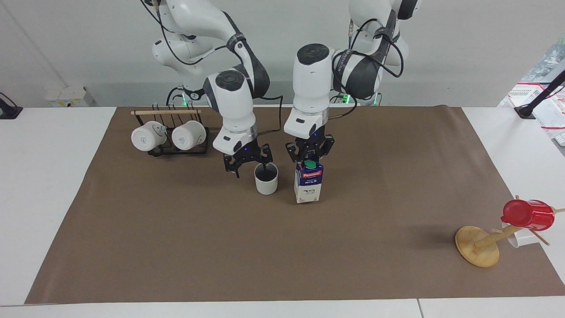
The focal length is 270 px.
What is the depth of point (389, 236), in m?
0.897
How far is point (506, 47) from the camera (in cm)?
176.4
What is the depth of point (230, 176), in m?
1.022
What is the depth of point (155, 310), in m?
0.763
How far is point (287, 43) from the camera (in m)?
1.666
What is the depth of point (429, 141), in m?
1.137
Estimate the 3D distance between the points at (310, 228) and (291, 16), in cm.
121.4
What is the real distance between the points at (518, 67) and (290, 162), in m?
1.935
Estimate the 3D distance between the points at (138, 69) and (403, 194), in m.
1.739
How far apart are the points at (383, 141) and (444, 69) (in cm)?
116.2
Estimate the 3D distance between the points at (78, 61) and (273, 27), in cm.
123.5
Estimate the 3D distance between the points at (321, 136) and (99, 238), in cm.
78.0
